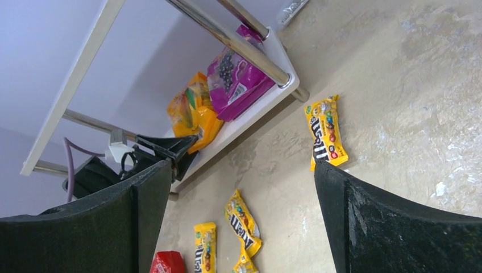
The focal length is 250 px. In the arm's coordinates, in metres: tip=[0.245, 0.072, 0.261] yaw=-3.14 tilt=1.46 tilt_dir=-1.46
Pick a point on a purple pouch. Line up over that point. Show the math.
Purple pouch: at (238, 82)
Where the gripper would land: (390, 225)
Gap right in the image ≈ -0.156 m
Gap up in the image ≈ 0.263 m
Image right, in the arm's axes = (cos(yaw), sin(yaw)) = (cos(-3.14), sin(-3.14)) = (-1.000, -0.002)
Image up, in the arm's axes = (-sin(yaw), cos(yaw)) = (0.002, -1.000)
Move = gap right × image right + gap up × image up = -0.156 × (-1.000, -0.002) + 0.263 × (0.002, -1.000) = (0.157, -0.263) m
Goal = tip + move = (0.245, 0.072) + (0.157, -0.263) = (0.402, -0.191) m
Distance to move = √(0.157² + (-0.263)²) = 0.306 m
Already lined up (within 0.02 m)? 0.306 ≥ 0.02, so no
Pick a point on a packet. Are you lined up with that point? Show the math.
Packet: at (238, 216)
Where the gripper would land: (390, 225)
Gap right in the image ≈ -0.249 m
Gap up in the image ≈ 0.047 m
Image right, in the arm's axes = (cos(yaw), sin(yaw)) = (cos(-3.14), sin(-3.14)) = (-1.000, -0.002)
Image up, in the arm's axes = (-sin(yaw), cos(yaw)) = (0.002, -1.000)
Move = gap right × image right + gap up × image up = -0.249 × (-1.000, -0.002) + 0.047 × (0.002, -1.000) = (0.249, -0.047) m
Goal = tip + move = (0.245, 0.072) + (0.249, -0.047) = (0.494, 0.025) m
Distance to move = √(0.249² + (-0.047)²) = 0.253 m
Lined up (within 0.02 m)? 0.253 ≥ 0.02, so no
